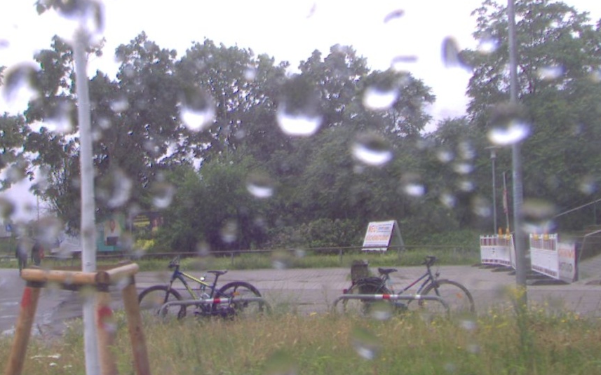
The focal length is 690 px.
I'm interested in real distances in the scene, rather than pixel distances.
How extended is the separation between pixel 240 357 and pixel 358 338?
122 cm

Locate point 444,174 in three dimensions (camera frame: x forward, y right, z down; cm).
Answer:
(4427, 889, -74)

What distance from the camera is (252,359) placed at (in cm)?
620

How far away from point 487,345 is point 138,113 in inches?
1849

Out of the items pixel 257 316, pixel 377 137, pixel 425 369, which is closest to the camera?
pixel 425 369

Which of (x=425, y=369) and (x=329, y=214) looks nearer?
(x=425, y=369)

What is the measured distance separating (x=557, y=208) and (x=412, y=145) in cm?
921

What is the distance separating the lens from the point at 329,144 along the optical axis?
52.1m

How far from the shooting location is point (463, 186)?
42.7 m

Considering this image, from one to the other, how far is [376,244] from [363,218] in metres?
7.04

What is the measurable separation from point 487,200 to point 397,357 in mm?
37353

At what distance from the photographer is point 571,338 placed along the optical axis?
6.51m

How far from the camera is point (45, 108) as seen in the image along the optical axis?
4848 centimetres

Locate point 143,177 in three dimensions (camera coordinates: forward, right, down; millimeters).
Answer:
(56440, -13095, -774)

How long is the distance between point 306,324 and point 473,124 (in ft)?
140

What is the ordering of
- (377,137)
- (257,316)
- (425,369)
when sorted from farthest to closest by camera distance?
(377,137) > (257,316) > (425,369)

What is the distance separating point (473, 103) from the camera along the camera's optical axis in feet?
148

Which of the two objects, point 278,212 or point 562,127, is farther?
point 278,212

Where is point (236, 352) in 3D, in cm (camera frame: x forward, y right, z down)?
(658, -62, 154)

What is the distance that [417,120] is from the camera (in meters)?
44.9

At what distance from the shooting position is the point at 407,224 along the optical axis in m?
40.1

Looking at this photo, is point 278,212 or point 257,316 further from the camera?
point 278,212

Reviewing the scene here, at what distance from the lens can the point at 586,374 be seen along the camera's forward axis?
5.46 meters
